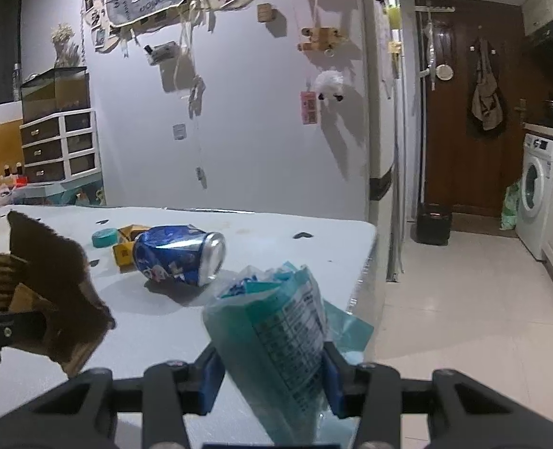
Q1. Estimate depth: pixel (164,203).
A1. 139 centimetres

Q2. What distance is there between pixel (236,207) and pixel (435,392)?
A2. 121 centimetres

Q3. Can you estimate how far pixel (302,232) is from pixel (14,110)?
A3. 184 centimetres

